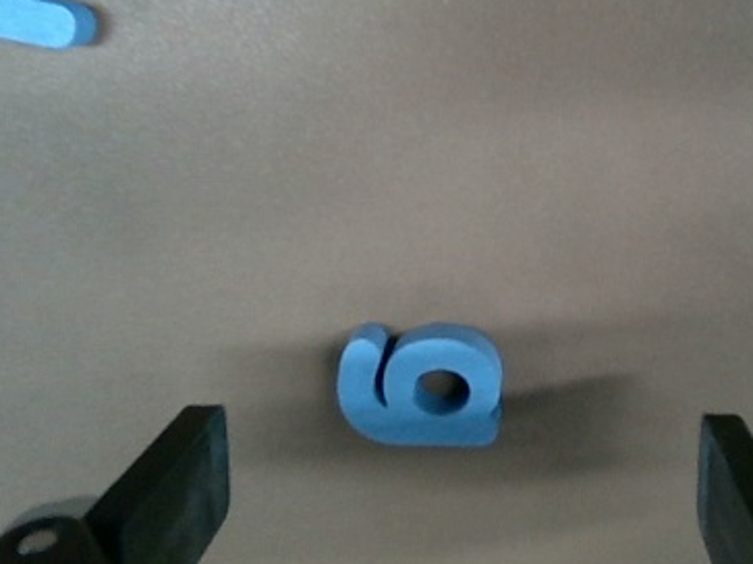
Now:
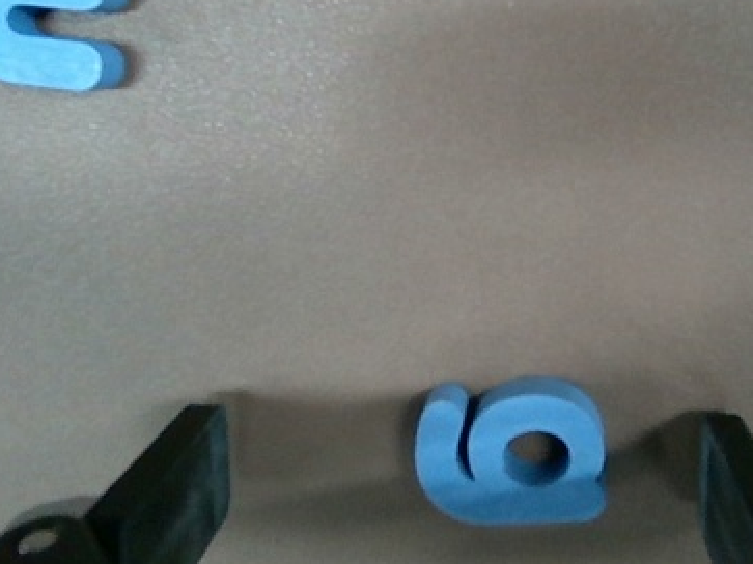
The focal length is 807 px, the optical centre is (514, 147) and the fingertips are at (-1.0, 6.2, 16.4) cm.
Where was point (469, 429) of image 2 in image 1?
[386, 364]
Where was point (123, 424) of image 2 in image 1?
[84, 339]
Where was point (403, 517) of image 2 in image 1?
[326, 430]
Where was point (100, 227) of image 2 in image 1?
[68, 167]
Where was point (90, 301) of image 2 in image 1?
[56, 232]
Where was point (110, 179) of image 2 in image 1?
[79, 126]
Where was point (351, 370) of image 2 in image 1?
[287, 306]
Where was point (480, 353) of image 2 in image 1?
[400, 299]
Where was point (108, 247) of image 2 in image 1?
[75, 186]
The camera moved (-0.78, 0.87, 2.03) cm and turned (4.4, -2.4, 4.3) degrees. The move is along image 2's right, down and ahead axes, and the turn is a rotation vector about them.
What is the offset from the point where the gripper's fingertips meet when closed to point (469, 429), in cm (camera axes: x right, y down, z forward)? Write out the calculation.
Match in image 1: (386, 364)
Lens distortion: small
Corrected for the turn = (386, 364) rotated by (-4.4, 2.4, -4.3) degrees = (437, 439)
Parallax in x = 437 − 469 = -32 px
Pixels from centre = 437 − 514 = -77 px
Depth = (focal length × move right − pixels from centre × move ahead) ÷ parallax = (807 × (-0.78) − (-77) × 2.03) ÷ (-32) = (-629.46 − (-156.31)) ÷ (-32) = -473.15 ÷ (-32) = 14.8 cm
Right of the camera = (x − centre x) × depth ÷ focal length = (469 − 514) × 14.8 ÷ 807 = -0.8 cm
Down from the camera = (y − centre y) × depth ÷ focal length = (429 − 147) × 14.8 ÷ 807 = 5.2 cm
Offset = (right, down, depth) − fingertips = (-0.8, 5.2, 14.8) − (-1.0, 6.2, 16.4) = (0.2, -1.0, -1.6) cm
Would closing now pinch that exact spot? maybe
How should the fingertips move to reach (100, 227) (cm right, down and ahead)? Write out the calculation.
Match in image 1: (68, 167)
Lens distortion: small
Corrected for the turn = (68, 167) rotated by (-4.4, 2.4, -4.3) degrees = (113, 260)
Parallax in y = 260 − 227 = 33 px
Pixels from centre = 260 − 147 = 113 px
Depth = (focal length × move down − pixels from centre × move ahead) ÷ parallax = (807 × 0.87 − 113 × 2.03) ÷ 33 = (702.09 − 229.39) ÷ 33 = 472.7 ÷ 33 = 14.3 cm
Right of the camera = (x − centre x) × depth ÷ focal length = (100 − 514) × 14.3 ÷ 807 = -7.3 cm
Down from the camera = (y − centre y) × depth ÷ focal length = (227 − 147) × 14.3 ÷ 807 = 1.4 cm
Offset = (right, down, depth) − fingertips = (-7.3, 1.4, 14.3) − (-1.0, 6.2, 16.4) = (-6.3, -4.8, -2.1) cm
Would closing now pinch that exact spot? no
